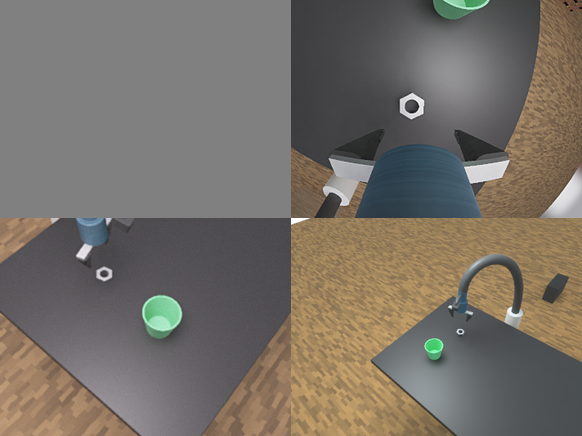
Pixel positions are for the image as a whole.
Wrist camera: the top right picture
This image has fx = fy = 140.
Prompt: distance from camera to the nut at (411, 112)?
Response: 23.1 cm

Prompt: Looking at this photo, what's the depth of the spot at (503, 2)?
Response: 20.8 cm

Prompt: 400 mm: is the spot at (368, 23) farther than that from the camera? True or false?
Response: false

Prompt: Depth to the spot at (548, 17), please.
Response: 95.8 cm

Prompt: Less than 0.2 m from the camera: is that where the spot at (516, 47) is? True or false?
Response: false

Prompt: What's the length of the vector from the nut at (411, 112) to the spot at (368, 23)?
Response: 18.1 cm

